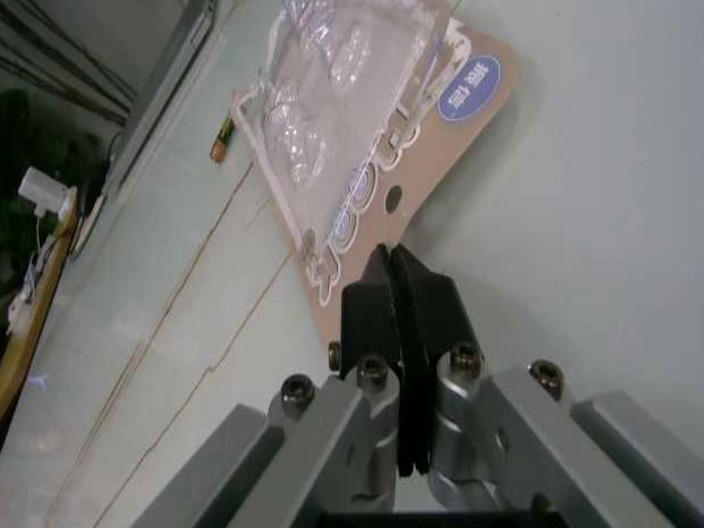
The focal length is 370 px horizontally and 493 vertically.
[request] What's the camera depth reading for point (x=678, y=78)?
[reply] 0.094m
[request] In terms of distance to the camera, which is greater: point (x=544, y=380) or point (x=268, y=263)?
[reply] point (x=268, y=263)
[request] How far into the scene is point (x=90, y=52), counting from the camera?
[reply] 2.185m
[request] Depth reading at point (x=407, y=383)?
[reply] 0.094m
[request] What is the Euclidean distance between point (x=268, y=263) and point (x=90, y=52)?
[reply] 2.681m
